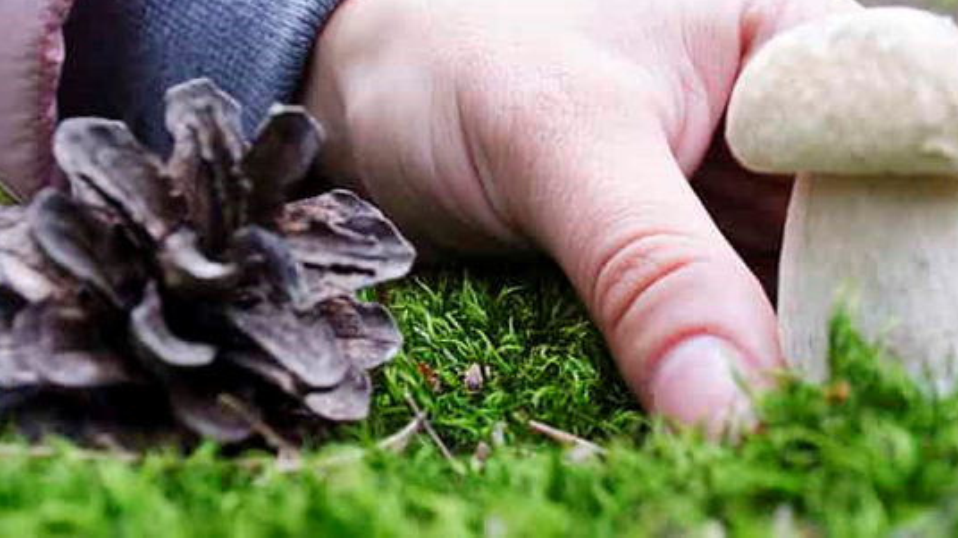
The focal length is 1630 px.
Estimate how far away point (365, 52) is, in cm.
31.6
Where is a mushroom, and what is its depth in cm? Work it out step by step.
Location: (880, 183)
Opposite edges: (855, 15), (923, 383)
Size in the image = √((923 − 855)² + (383 − 15)²) = 374 px
True size ≈ 4.9 cm
Distance = focal length × true size ÷ size in the image = 1630 × 4.9 ÷ 374 = 21.4 cm
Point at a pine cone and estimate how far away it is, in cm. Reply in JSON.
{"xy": [184, 285], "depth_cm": 21.2}
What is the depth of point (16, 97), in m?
0.329
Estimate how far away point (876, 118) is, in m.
0.200
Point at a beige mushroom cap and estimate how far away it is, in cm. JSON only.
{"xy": [873, 100], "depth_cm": 20.1}
